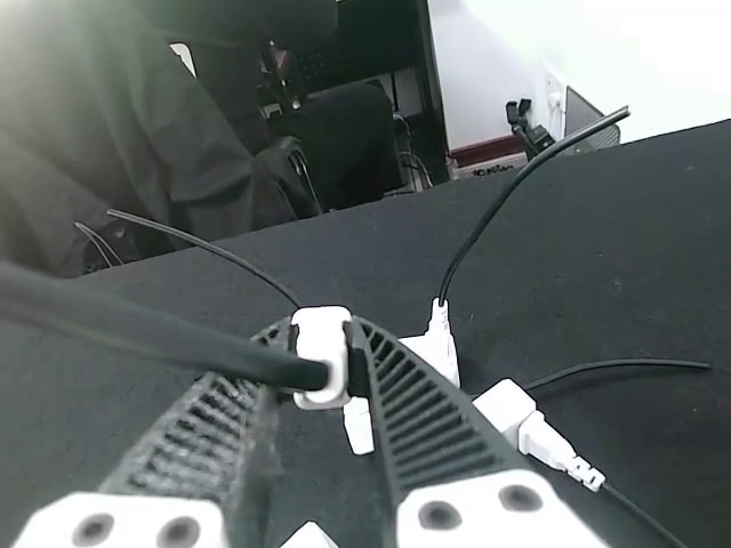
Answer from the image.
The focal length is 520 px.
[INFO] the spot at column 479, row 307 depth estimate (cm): 32.8
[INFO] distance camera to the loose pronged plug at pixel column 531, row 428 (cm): 23.5
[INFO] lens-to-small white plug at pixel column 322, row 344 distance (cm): 12.4
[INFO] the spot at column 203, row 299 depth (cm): 41.8
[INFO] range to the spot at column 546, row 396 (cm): 27.0
